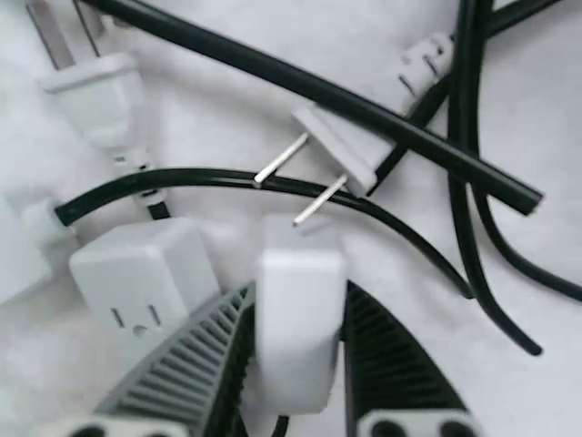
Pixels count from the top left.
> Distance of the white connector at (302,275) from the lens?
It's 9.5 cm away.
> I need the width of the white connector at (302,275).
Something like 2.1 cm.
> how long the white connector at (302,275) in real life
Around 5.2 cm, longest side.
